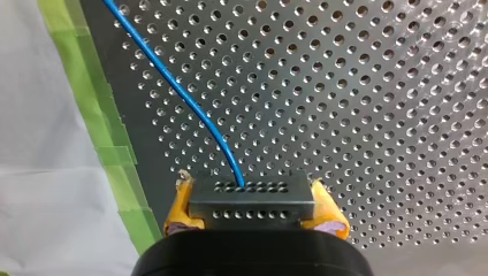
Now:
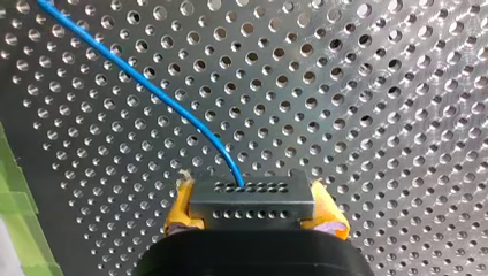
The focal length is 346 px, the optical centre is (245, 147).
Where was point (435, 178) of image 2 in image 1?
out of view
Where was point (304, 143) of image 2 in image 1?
[376, 94]
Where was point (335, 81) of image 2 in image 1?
[409, 36]
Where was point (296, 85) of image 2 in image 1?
[373, 42]
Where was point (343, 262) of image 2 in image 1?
on the gripper
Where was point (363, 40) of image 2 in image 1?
out of view
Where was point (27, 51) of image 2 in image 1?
[135, 20]
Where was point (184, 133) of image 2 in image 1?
[269, 90]
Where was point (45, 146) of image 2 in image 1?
[146, 105]
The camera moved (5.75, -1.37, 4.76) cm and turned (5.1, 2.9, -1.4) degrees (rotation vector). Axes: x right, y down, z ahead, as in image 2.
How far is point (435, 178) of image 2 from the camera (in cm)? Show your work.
In image 1: out of view, so can't triangulate
Estimated depth ≈ 28.6 cm
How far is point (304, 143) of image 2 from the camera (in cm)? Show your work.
In image 1: (376, 94)
Lens distortion: small
Without the rotation = (376, 94) rotated by (-5.1, -2.9, 1.4) degrees = (356, 129)
Disparity in x = 356 - 304 = 52 px
Pixels from centre = 356 - 245 = 111 px
Depth = (focal length × move right - pixels from centre × move ahead) / disparity = (346 × 5.75 - 111 × 4.76) / 52 = (1989.5 - 528.36) / 52 = 1461.14 / 52 = 28.1 cm
